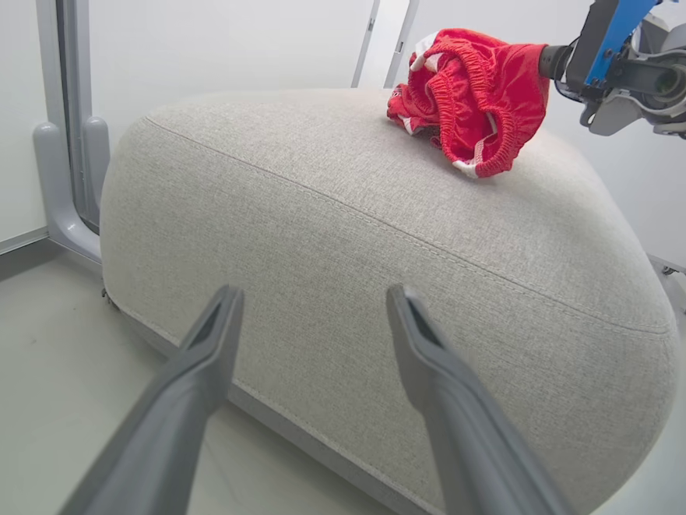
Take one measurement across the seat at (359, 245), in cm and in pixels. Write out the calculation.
Physical size ≈ 50.1 cm
Edge pixels: (158, 110), (652, 443)
Size in the image = √((652 - 158)² + (443 - 110)²) = 596 px
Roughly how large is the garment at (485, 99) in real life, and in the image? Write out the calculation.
Physical size ≈ 13.3 cm
Edge pixels: (409, 61), (539, 126)
Size in the image = √((539 - 409)² + (126 - 61)²) = 145 px
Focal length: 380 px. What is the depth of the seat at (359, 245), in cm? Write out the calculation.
Depth = focal length · physical size / size in the image = 380 · 50.1 / 596 = 31.9 cm
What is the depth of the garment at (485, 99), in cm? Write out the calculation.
Depth = focal length · physical size / size in the image = 380 · 13.3 / 145 = 34.9 cm
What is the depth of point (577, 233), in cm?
29.8
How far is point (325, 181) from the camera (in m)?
0.305
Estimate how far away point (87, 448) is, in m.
0.417
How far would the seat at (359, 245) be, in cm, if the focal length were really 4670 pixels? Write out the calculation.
Depth = focal length · physical size / size in the image = 4670 · 50.1 / 596 = 392.6 cm
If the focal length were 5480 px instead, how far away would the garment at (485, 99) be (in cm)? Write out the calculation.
Depth = focal length · physical size / size in the image = 5480 · 13.3 / 145 = 502.6 cm
